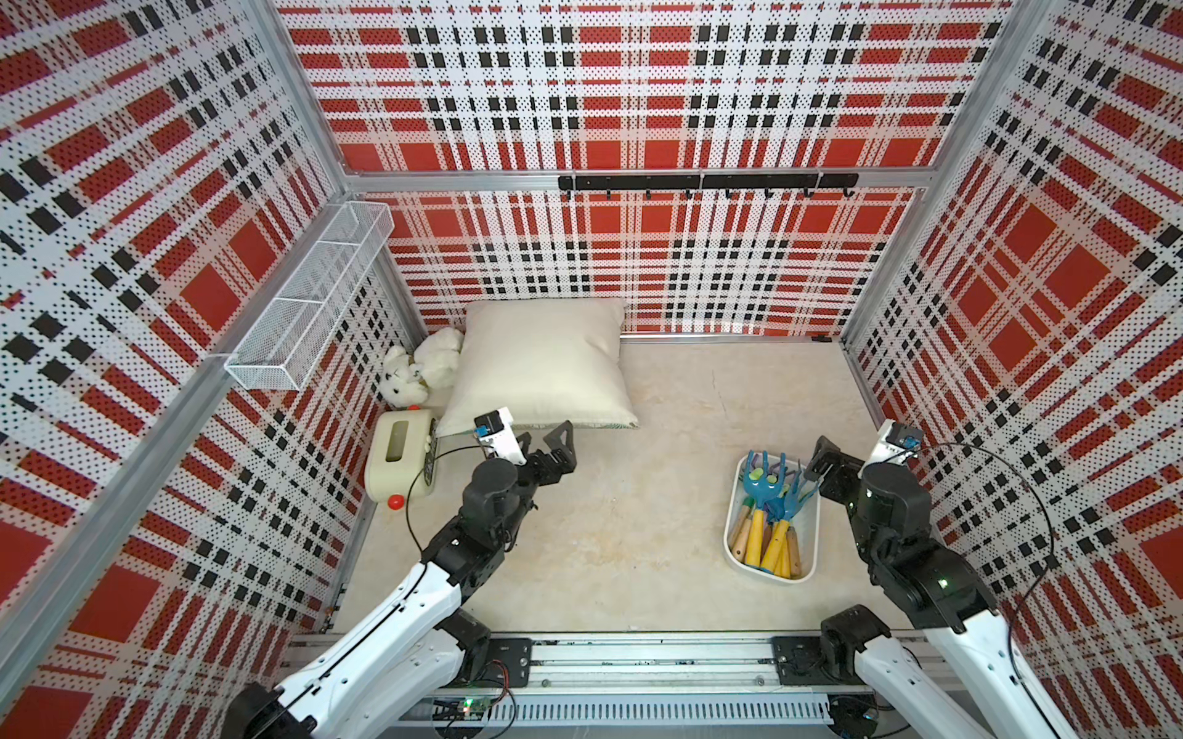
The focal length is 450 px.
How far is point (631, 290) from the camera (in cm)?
119.0
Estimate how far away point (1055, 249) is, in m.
0.691
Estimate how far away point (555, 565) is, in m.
0.866
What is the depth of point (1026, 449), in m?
0.744
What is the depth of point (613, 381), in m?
0.999
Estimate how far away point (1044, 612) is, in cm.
71.4
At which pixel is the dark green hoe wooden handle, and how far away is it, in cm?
(796, 569), 82.8 cm
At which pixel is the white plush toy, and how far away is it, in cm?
(408, 379), 105.0 cm
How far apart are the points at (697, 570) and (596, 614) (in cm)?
20.4
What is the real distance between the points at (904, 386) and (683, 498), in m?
0.590
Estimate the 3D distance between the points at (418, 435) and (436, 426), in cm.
4.4
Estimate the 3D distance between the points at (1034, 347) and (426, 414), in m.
1.114
